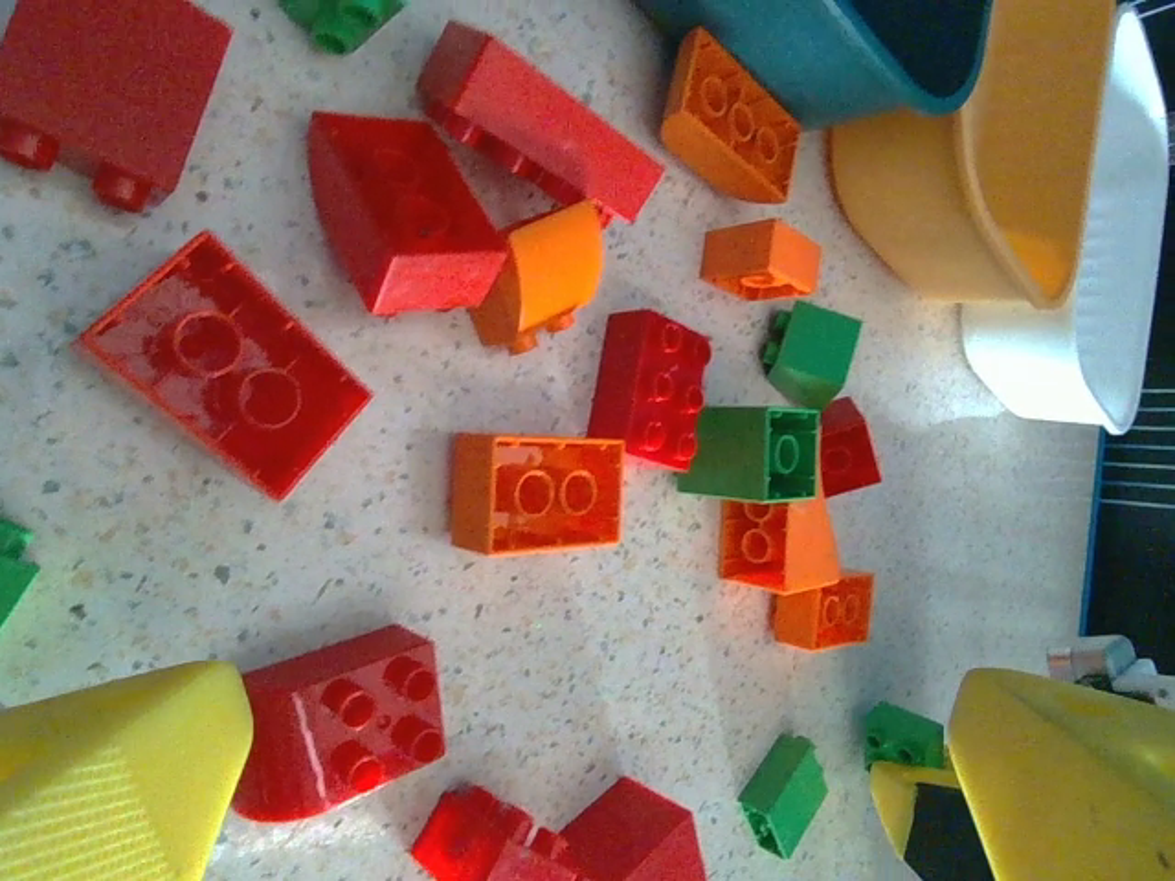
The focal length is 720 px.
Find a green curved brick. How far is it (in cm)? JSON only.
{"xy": [340, 26], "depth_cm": 16.3}
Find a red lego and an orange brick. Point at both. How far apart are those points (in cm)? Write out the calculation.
Red lego: pixel (202, 340), depth ≈ 14.1 cm
Orange brick: pixel (724, 127), depth ≈ 24.4 cm
Difference across the image ≈ 15.1 cm
Depth difference = 24.4 - 14.1 = 10.3 cm
Total distance = √(difference across the image² + depth difference²) = √(15.1² + 10.3²) = 18.3 cm
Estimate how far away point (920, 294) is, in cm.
38.3
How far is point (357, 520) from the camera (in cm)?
18.6
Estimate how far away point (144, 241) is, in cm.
15.1
